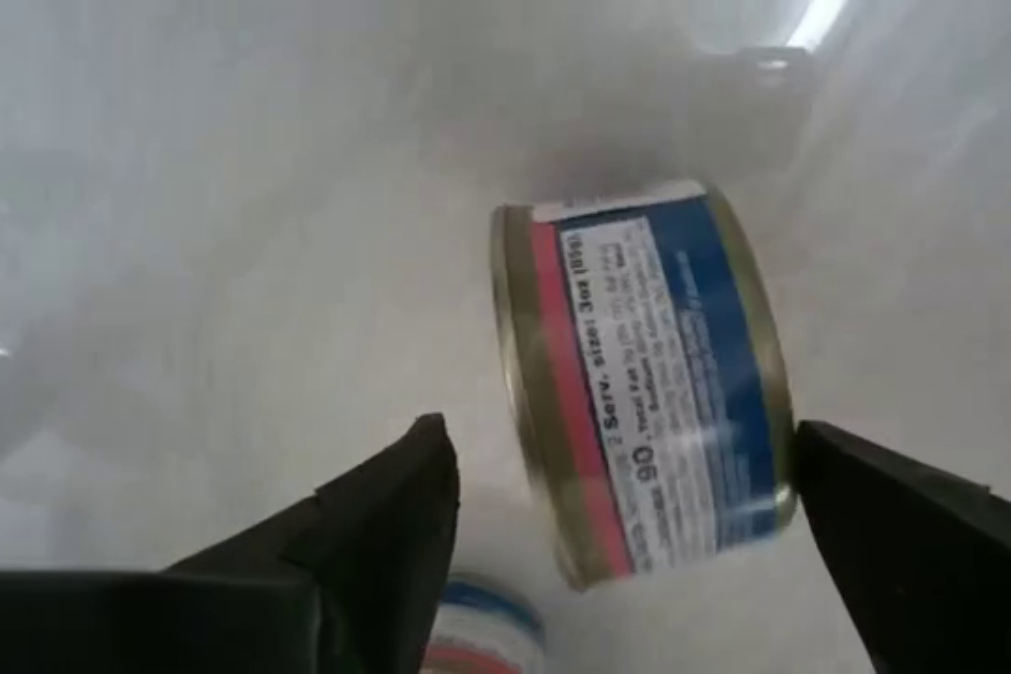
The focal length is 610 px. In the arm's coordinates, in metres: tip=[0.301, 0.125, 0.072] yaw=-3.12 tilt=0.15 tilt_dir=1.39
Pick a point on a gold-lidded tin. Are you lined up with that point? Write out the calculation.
Gold-lidded tin: at (635, 324)
Spot straight below the gripper: (635, 443)
Gap right in the image ≈ -0.001 m
Gap up in the image ≈ 0.024 m
Image right, in the arm's axes = (cos(yaw), sin(yaw)) = (cos(-3.12), sin(-3.12)) = (-1.000, -0.022)
Image up, in the arm's axes = (-sin(yaw), cos(yaw)) = (0.022, -1.000)
Move = gap right × image right + gap up × image up = -0.001 × (-1.000, -0.022) + 0.024 × (0.022, -1.000) = (0.002, -0.024) m
New position = tip + move = (0.301, 0.125) + (0.002, -0.024) = (0.303, 0.101) m
Length of the move = √(0.002² + (-0.024)²) = 0.024 m
Lined up (within 0.02 m)? 0.024 ≥ 0.02, so no
